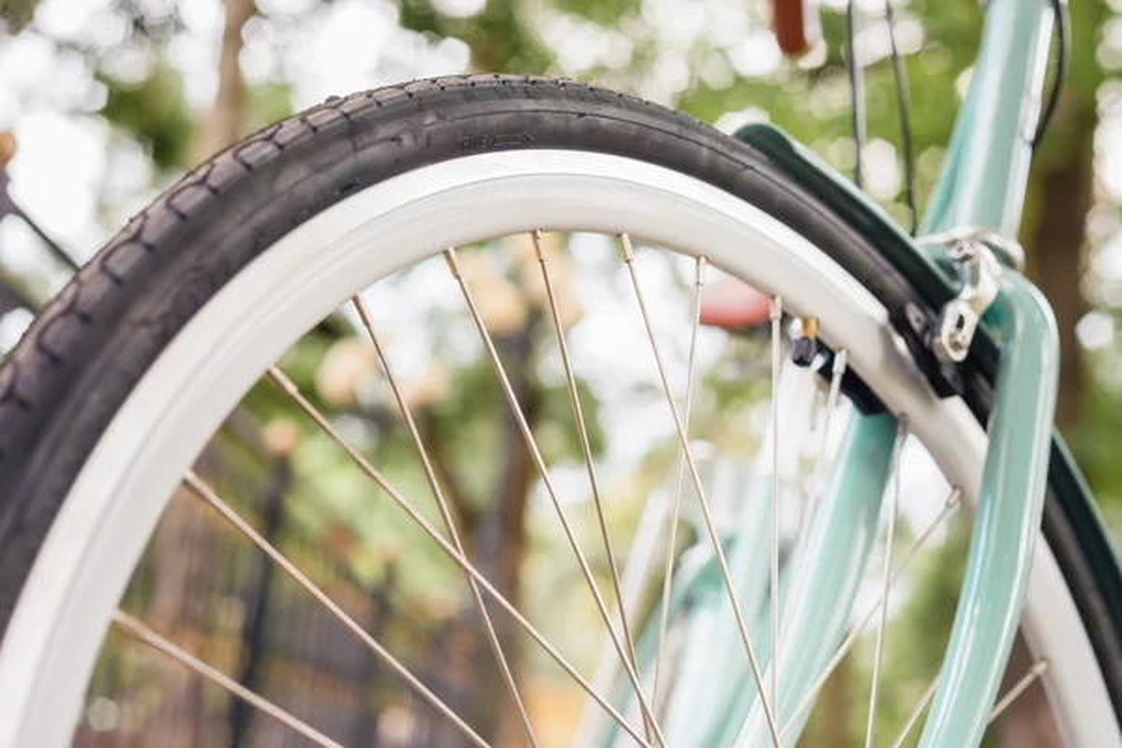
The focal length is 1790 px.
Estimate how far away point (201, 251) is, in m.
0.655
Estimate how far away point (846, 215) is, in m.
0.772
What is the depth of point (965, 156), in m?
0.838
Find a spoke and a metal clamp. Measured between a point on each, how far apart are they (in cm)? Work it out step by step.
Spoke: at (698, 489), depth ≈ 72.6 cm
Metal clamp: at (973, 290), depth ≈ 78.4 cm
Difference across the image ≈ 15.0 cm
Depth difference = 78.4 - 72.6 = 5.8 cm
Distance = √(difference across the image² + depth difference²) = √(15.0² + 5.8²) = 16.1 cm
